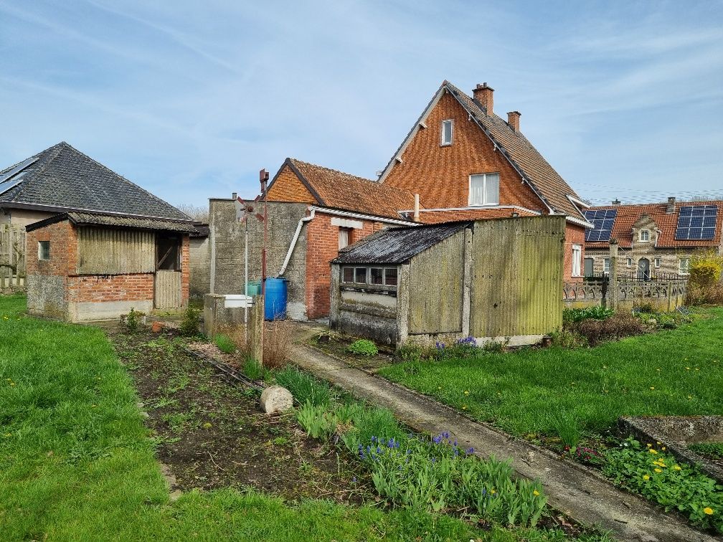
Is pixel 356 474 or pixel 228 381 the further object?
pixel 228 381

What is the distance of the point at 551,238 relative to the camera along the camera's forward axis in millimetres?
10875

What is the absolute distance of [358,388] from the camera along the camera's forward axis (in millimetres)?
7465

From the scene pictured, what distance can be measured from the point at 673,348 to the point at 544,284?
3226mm

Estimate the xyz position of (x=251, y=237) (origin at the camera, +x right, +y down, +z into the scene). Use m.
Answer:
(-3.63, -1.10, 15.02)

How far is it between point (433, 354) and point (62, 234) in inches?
423

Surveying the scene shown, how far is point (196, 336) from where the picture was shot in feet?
35.8

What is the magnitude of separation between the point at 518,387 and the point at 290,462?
13.8 feet

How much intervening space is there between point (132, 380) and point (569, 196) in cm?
2140

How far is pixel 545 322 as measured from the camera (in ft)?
36.1

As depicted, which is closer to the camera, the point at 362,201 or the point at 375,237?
the point at 375,237

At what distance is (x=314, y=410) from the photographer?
5523 millimetres

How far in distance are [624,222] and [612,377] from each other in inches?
1432

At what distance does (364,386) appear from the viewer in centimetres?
766

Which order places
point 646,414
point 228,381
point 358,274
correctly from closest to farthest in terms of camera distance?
point 646,414, point 228,381, point 358,274

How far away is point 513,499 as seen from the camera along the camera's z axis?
380 centimetres

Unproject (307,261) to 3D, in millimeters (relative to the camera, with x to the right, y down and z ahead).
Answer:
(-1713, -306, 14414)

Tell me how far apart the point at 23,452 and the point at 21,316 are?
34.3 feet

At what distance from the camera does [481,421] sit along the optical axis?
19.9 feet

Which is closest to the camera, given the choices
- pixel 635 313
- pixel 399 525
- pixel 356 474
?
pixel 399 525

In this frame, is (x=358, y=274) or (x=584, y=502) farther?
(x=358, y=274)

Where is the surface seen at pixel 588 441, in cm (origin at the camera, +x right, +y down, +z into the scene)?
(275, 207, 551)

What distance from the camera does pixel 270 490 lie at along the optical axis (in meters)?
4.12
